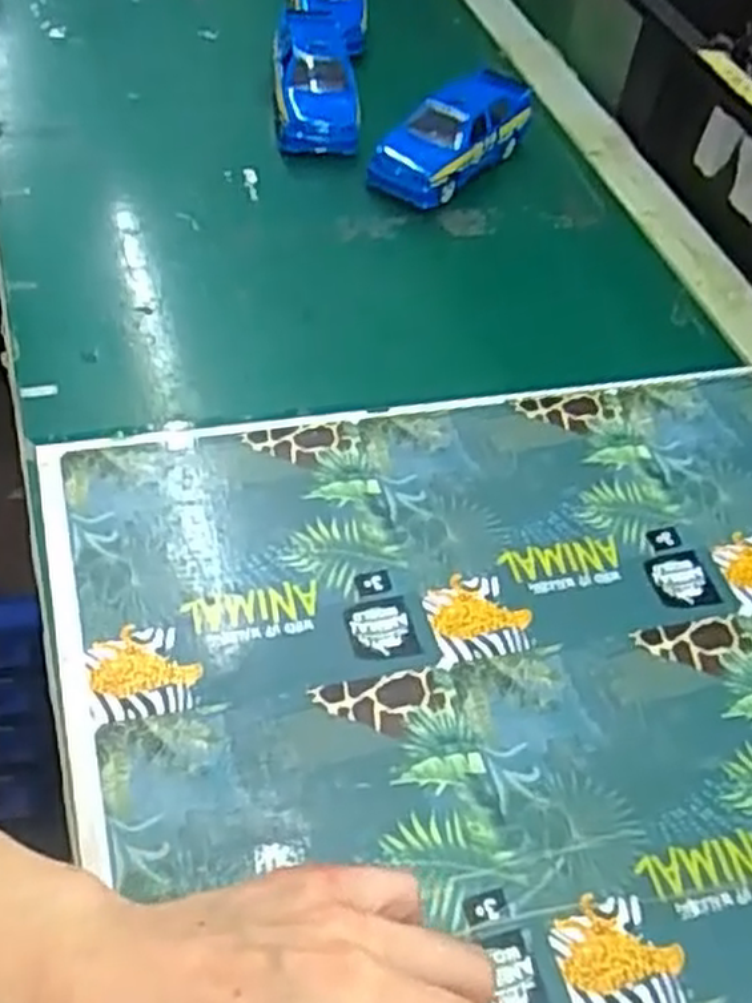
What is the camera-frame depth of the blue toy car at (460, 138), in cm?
62.2
